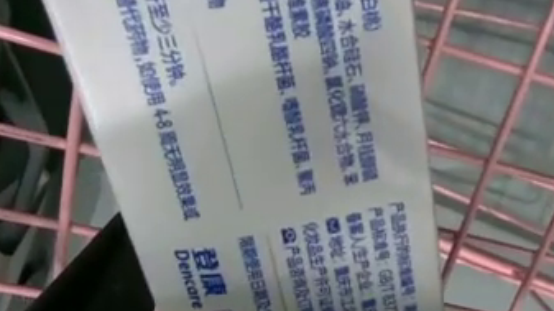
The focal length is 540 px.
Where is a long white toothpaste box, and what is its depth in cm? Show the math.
Position in the image: (273, 254)
Endpoints: (125, 224), (431, 192)
Span in the image = √((431 − 125)² + (224 − 192)²) = 308 px
Real span ≈ 4.2 cm
Depth = focal length × real span ÷ span in the image = 540 × 4.2 ÷ 308 = 7.4 cm
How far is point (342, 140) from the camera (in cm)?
7.1
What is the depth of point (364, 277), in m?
0.080
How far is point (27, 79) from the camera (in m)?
0.582
